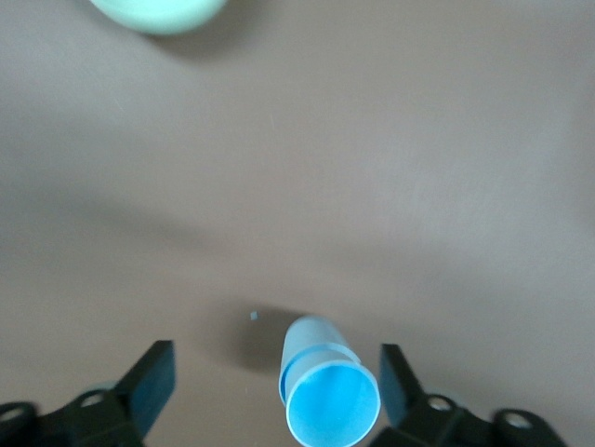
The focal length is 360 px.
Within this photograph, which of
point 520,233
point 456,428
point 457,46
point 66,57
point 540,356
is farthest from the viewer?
point 540,356

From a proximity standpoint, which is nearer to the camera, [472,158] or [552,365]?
[472,158]

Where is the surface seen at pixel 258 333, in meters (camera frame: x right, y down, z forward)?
(-0.045, 0.114, 0.388)

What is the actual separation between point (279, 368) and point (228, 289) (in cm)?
10.7

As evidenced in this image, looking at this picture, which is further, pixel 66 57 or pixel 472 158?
pixel 472 158

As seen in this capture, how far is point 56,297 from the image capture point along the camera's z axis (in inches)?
14.25

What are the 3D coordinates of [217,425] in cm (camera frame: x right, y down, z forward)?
(-9.4, 22.2, 40.3)

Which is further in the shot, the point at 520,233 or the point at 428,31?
the point at 520,233

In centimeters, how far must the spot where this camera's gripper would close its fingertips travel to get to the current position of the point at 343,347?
16.0

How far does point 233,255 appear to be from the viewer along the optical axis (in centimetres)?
37.0

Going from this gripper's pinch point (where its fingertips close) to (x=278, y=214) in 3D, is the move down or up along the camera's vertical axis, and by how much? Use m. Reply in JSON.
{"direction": "up", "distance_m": 0.075}

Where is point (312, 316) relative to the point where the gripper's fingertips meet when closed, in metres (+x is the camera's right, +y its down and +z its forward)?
(0.024, 0.033, 0.225)

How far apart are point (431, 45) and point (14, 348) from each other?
20.46 inches

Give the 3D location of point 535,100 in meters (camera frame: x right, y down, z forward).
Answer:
(0.242, -0.131, 0.368)

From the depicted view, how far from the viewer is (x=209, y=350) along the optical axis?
1.267 ft

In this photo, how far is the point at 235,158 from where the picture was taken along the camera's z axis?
353mm

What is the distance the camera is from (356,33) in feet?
1.12

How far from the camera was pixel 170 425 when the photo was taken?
39.9 centimetres

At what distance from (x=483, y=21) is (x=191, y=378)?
47.4 cm

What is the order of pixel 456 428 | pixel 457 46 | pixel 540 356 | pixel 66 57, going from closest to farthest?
1. pixel 456 428
2. pixel 66 57
3. pixel 457 46
4. pixel 540 356

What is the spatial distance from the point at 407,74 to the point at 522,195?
0.18 meters

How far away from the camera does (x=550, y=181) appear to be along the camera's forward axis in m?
0.39

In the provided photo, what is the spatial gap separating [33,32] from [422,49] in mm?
358

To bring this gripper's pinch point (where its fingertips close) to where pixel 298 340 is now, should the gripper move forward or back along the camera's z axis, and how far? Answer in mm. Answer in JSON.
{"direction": "forward", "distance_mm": 169}

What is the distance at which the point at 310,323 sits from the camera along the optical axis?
14.53 inches

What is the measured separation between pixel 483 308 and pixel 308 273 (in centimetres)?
20.6

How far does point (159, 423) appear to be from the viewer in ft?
1.30
